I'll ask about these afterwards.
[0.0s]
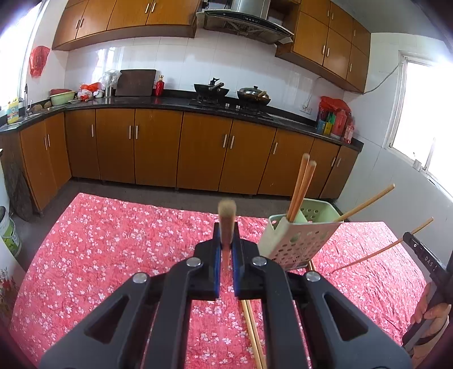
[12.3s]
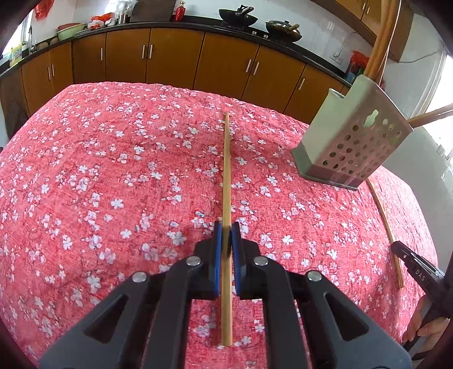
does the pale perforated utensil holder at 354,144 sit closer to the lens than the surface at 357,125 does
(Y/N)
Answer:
N
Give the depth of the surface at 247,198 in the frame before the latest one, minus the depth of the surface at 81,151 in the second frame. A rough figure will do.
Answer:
5 feet
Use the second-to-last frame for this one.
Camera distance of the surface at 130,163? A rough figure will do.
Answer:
Approximately 4 feet
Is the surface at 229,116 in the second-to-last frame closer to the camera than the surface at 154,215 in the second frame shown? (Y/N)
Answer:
N
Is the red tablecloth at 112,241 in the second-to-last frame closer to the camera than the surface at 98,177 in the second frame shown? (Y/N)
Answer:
N
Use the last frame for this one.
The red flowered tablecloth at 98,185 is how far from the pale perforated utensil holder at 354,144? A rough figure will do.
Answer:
Approximately 1 foot
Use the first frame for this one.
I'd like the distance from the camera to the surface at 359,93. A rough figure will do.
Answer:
Approximately 5 feet
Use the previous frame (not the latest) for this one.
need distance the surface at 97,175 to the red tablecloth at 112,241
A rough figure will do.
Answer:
Approximately 5 feet
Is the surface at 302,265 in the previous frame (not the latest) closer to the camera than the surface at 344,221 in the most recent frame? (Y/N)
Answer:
N
